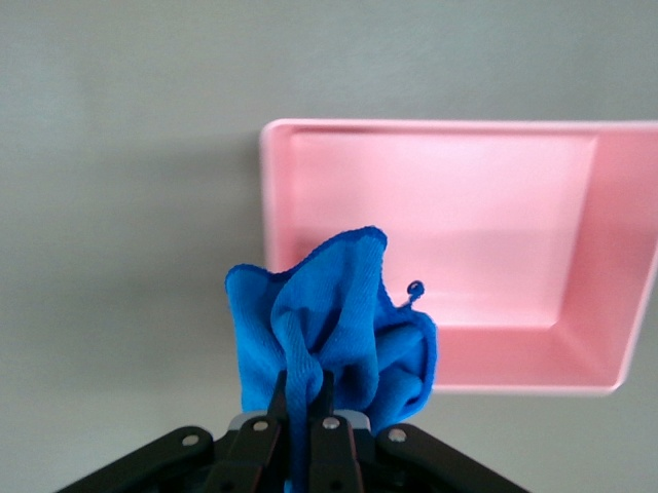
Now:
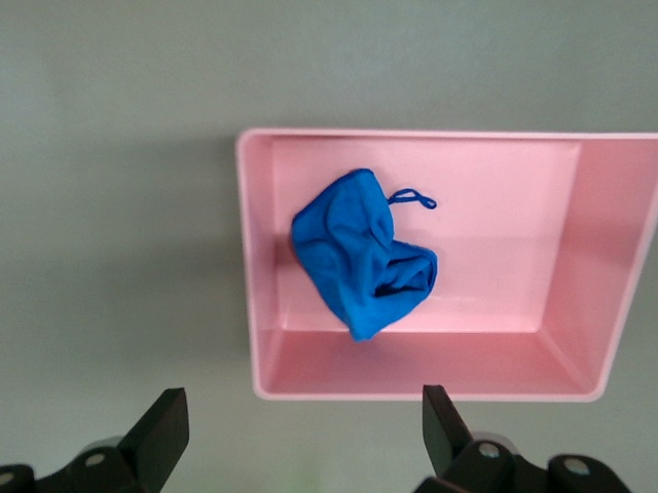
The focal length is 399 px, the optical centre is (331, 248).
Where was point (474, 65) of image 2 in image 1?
[492, 60]
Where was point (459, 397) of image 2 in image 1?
[474, 389]
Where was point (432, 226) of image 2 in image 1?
[449, 219]
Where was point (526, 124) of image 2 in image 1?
[543, 118]
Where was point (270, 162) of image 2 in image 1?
[292, 156]
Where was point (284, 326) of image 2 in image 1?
hidden
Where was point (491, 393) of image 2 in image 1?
[509, 384]
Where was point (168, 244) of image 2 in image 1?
[190, 236]
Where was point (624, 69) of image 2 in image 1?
[642, 63]
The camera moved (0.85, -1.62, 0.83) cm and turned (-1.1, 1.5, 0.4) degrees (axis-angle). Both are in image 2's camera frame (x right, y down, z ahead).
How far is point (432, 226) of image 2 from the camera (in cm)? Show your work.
In image 1: (449, 219)
Lens distortion: small
With the camera's turn undone = (449, 219) rotated by (1.1, -1.5, -0.4) degrees = (438, 211)
Parallax in y = 211 − 226 = -15 px
Pixels from centre = 211 − 248 = -37 px
Depth = (focal length × move down − pixels from centre × move ahead) / parallax = (399 × (-1.62) − (-37) × 0.83) / (-15) = (-646.38 − (-30.71)) / (-15) = -615.67 / (-15) = 41.0 cm
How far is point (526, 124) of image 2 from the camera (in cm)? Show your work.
In image 1: (543, 118)
Lens distortion: small
With the camera's turn undone = (543, 118) rotated by (1.1, -1.5, -0.4) degrees = (530, 110)
Parallax in y = 110 − 124 = -14 px
Pixels from centre = 110 − 248 = -138 px
Depth = (focal length × move down − pixels from centre × move ahead) / parallax = (399 × (-1.62) − (-138) × 0.83) / (-14) = (-646.38 − (-114.54)) / (-14) = -531.84 / (-14) = 38.0 cm
